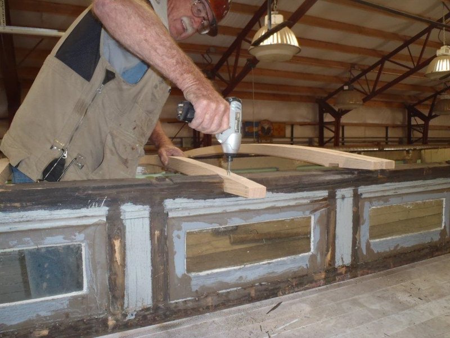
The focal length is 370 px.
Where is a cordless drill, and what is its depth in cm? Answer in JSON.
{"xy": [225, 136], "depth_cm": 99.3}
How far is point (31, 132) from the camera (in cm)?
102.8
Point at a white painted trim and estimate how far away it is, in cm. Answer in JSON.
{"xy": [238, 203], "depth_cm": 102.5}
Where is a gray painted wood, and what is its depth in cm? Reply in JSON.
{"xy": [137, 257], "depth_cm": 92.7}
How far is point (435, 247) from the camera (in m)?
1.370
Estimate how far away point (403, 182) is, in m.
1.269
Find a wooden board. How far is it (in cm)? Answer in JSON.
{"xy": [304, 155], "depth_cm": 125.9}
